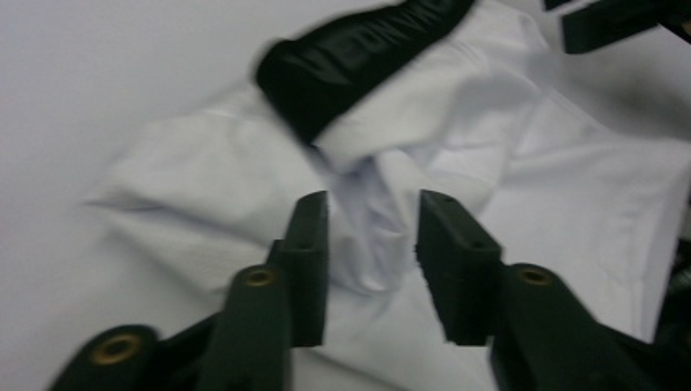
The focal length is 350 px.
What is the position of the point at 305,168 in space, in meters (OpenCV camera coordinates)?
(-0.013, -0.009, 0.124)

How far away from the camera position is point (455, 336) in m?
0.077

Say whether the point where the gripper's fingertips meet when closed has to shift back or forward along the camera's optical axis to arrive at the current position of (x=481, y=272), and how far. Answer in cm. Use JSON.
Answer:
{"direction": "back", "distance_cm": 4.0}

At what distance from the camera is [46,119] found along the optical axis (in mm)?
139

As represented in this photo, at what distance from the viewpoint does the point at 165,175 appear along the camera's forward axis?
0.110 m

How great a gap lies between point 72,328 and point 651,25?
0.276 meters

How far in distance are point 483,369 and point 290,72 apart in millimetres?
136

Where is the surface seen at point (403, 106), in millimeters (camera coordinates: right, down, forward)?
(23, -34, 136)

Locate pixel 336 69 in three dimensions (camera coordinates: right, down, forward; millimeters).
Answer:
(-3, -46, 129)

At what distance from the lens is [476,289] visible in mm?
74

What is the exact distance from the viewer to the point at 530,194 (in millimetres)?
192

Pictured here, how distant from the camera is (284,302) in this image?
0.063m

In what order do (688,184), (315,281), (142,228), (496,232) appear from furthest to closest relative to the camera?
1. (688,184)
2. (496,232)
3. (142,228)
4. (315,281)

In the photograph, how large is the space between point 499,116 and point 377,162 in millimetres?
103

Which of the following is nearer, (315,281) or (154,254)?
(315,281)

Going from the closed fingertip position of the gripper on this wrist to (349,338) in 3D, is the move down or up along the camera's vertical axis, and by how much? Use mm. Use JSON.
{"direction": "down", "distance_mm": 48}

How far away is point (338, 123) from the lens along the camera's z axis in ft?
0.395

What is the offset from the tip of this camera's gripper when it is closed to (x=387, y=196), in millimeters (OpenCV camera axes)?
(4, -6, 11)

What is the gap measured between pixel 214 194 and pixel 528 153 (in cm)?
17.8

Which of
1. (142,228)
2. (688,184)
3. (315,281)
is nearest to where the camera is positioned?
(315,281)

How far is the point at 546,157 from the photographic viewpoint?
209 millimetres

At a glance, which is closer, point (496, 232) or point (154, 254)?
point (154, 254)

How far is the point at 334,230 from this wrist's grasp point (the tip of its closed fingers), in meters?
0.015

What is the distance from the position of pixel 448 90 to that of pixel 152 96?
13.1 centimetres

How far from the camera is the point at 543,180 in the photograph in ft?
0.655

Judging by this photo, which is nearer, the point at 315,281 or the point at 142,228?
the point at 315,281
